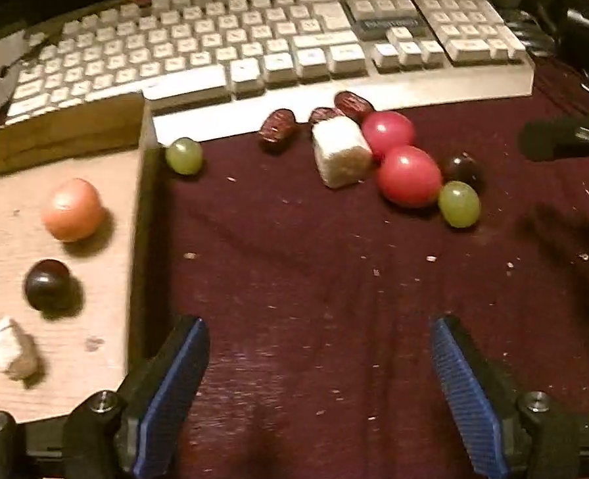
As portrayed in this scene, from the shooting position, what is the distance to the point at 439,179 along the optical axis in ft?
0.658

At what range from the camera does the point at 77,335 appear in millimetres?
180

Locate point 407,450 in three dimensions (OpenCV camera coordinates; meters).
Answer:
(0.046, 0.090, 0.150)

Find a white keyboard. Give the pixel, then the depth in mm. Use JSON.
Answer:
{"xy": [273, 39], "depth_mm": 274}

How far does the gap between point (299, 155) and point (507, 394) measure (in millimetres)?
193

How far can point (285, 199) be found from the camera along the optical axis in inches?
8.85

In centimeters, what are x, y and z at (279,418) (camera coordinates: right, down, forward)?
(-0.7, 7.7, 16.3)

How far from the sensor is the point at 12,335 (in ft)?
0.501

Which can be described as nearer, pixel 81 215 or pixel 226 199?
pixel 81 215

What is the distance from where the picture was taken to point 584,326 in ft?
0.556

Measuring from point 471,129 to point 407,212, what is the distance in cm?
9.1

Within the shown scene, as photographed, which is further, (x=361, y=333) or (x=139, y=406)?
(x=361, y=333)

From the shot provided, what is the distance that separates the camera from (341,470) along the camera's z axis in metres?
0.149

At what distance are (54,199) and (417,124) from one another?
8.98 inches

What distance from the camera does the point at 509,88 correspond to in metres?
0.271

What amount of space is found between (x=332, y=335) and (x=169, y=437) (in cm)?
11.0

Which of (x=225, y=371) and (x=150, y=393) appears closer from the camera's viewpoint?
(x=150, y=393)

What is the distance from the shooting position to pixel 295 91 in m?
0.269

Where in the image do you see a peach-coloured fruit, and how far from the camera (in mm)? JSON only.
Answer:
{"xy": [71, 210], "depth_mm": 187}

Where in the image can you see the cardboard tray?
[141, 229]
